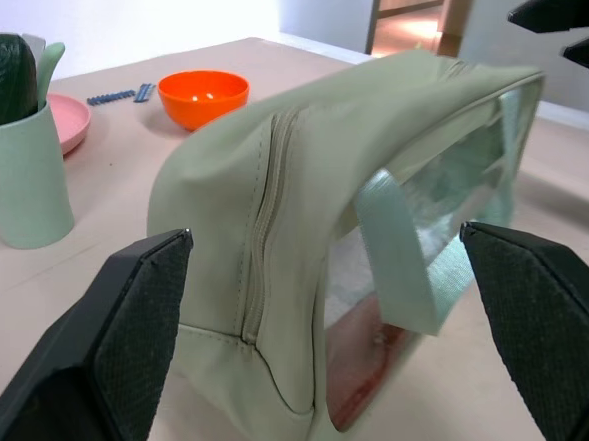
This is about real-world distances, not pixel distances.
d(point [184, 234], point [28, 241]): 280 mm.
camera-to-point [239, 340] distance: 149 mm.
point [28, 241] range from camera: 312 mm.
